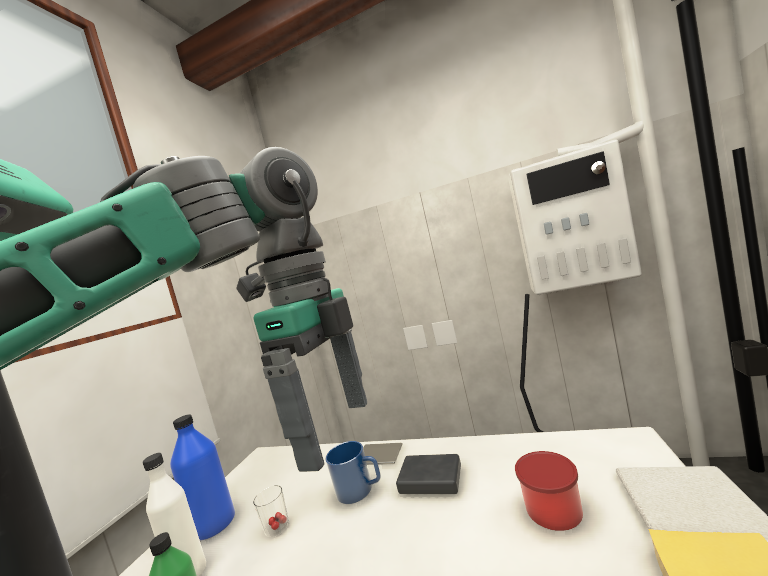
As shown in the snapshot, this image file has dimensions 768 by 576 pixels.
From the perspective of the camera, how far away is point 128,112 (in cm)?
142.5

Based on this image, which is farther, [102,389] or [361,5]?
[361,5]

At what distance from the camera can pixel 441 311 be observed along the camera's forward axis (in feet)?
7.03

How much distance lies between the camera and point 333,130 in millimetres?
2171

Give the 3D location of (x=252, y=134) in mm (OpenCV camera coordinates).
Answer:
(-893, -1043, 2226)

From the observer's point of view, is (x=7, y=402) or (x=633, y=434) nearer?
(x=7, y=402)

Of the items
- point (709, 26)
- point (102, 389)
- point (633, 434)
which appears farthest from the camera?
point (709, 26)

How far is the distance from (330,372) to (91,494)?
1.56m

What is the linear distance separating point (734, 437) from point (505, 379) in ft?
3.90

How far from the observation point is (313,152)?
88.02 inches

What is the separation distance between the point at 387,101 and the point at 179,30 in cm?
119.6

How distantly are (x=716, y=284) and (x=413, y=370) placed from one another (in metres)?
1.72

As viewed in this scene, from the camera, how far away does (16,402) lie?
871mm

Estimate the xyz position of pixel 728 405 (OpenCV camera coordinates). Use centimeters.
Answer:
(185.0, 63.1, 175.9)

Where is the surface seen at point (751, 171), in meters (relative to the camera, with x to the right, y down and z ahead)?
(1.781, -0.565, 1.588)

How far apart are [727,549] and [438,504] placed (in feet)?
1.57

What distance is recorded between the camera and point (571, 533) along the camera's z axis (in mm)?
604

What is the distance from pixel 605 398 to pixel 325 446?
1.72 metres

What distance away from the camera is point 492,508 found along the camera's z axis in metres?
0.70

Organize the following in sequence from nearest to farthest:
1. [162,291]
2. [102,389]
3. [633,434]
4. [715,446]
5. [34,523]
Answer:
[34,523] → [633,434] → [102,389] → [162,291] → [715,446]

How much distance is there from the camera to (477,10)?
1.82 m

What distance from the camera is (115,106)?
1.28 metres

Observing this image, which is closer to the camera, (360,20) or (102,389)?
(102,389)
